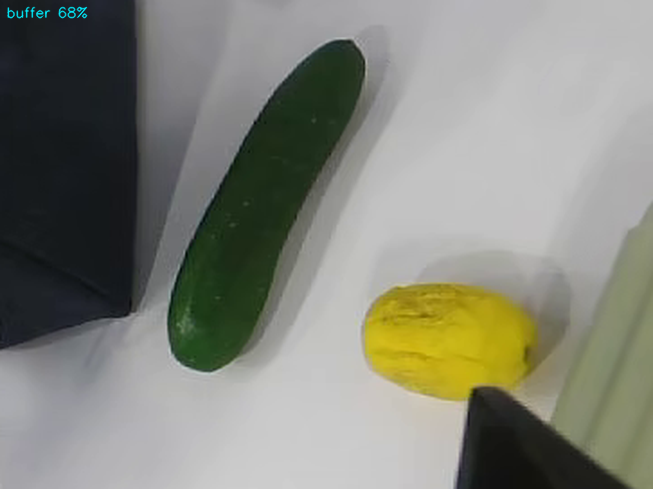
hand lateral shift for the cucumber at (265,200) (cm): right 2.6
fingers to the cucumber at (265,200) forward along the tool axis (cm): 28.8
